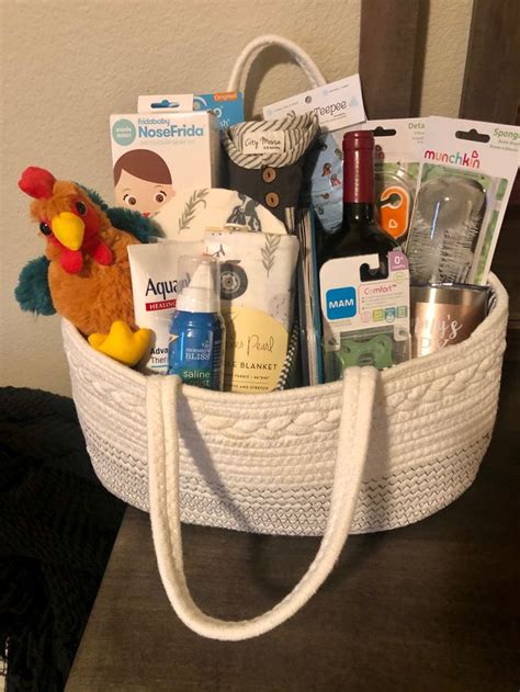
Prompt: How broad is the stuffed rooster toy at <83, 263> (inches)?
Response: 5.5

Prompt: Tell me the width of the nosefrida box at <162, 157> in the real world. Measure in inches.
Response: 4.4

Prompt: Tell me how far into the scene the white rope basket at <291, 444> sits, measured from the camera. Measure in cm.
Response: 68.0

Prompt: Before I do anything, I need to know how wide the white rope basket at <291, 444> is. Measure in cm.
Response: 32.8

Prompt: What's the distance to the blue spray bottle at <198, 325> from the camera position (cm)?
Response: 71.9

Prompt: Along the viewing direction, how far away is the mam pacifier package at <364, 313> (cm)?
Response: 77.7

